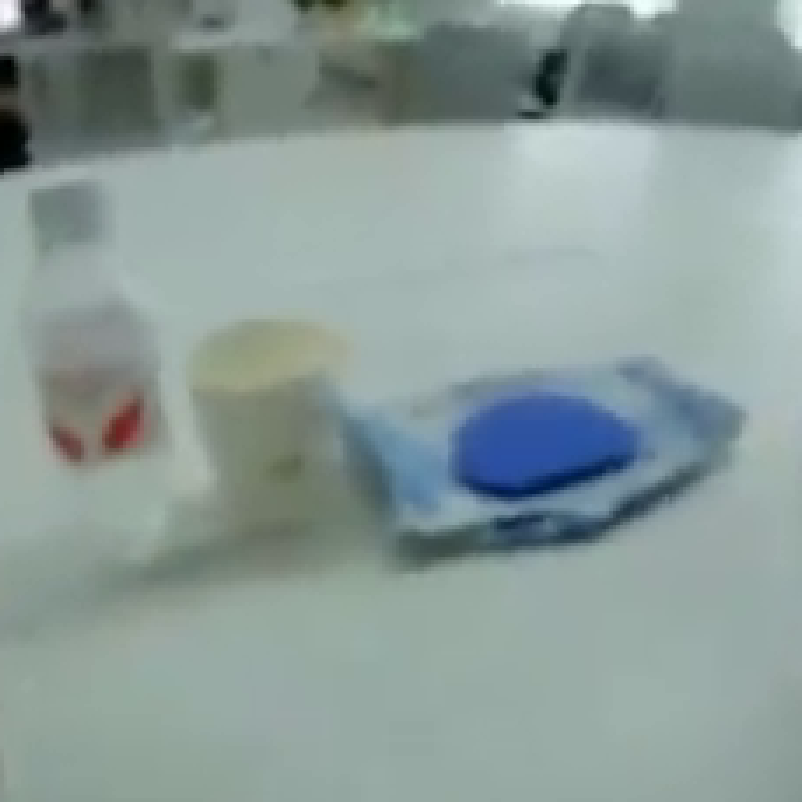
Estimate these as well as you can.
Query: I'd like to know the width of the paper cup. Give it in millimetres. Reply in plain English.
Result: Looks like 60 mm.
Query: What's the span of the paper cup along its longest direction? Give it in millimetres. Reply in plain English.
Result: Estimated 96 mm.
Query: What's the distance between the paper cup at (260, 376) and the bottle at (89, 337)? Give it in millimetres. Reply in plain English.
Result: Just about 78 mm.
